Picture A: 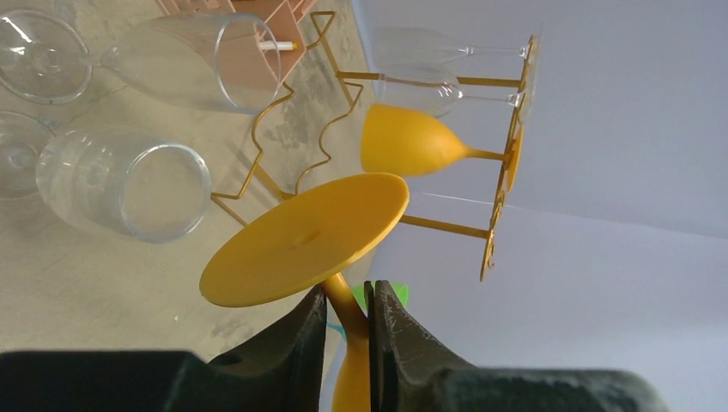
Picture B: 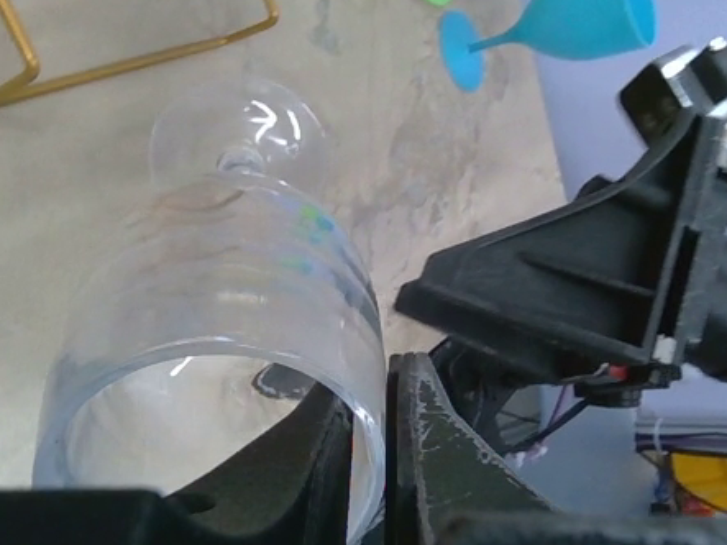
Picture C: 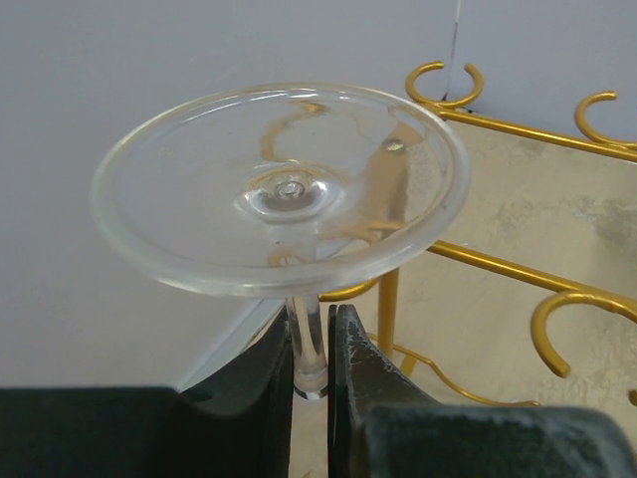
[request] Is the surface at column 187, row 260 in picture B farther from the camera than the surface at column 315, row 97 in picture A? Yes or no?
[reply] No
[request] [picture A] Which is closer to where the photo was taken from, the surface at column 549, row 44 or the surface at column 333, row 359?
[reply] The surface at column 549, row 44
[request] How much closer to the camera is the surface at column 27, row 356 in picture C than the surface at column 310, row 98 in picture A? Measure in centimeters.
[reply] 32.3 cm
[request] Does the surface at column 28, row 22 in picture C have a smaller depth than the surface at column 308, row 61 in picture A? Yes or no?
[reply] Yes
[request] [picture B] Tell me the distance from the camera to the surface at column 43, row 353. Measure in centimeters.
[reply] About 32.0 cm
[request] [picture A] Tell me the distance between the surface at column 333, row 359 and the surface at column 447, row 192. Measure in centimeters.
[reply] About 59.1 cm
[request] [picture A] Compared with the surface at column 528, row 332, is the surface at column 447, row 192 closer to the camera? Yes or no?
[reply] No
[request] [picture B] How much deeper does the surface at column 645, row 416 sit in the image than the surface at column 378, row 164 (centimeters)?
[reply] About 35.7 cm
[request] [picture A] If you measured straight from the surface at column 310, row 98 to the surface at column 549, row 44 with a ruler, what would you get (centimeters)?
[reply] About 43.8 cm
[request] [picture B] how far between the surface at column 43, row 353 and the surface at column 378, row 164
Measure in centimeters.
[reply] About 27.8 cm
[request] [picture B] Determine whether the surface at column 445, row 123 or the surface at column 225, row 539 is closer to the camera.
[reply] The surface at column 225, row 539
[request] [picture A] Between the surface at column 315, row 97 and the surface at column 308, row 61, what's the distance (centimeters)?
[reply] About 6.0 cm
